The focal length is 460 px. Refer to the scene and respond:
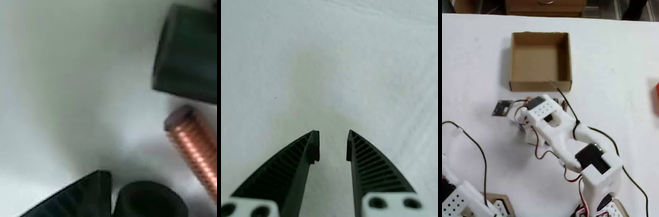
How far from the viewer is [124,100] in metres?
0.12

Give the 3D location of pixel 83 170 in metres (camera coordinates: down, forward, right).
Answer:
(0.018, 0.135, -0.007)

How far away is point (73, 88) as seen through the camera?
122 mm

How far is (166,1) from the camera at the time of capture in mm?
108

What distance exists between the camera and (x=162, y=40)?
0.10m

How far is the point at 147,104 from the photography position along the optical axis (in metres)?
0.12

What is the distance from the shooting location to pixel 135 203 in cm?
12.6

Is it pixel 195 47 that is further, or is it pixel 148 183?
pixel 148 183

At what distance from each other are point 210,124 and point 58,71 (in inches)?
1.66

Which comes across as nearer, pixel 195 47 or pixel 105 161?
pixel 195 47

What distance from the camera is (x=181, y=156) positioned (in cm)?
11.9

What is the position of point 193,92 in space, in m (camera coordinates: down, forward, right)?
(-0.004, 0.104, 0.020)

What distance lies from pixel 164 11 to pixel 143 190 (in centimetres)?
5.0

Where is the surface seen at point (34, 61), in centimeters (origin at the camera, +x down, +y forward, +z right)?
(-1.2, 12.0, -1.9)

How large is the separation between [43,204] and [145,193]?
0.100ft

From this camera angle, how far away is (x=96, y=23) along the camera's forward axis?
0.11 meters

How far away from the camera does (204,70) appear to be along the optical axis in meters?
0.10

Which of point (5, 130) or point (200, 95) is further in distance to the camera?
point (5, 130)

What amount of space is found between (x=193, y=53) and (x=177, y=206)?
0.154 ft

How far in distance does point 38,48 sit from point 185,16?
0.04 meters

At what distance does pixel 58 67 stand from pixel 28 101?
0.54 inches
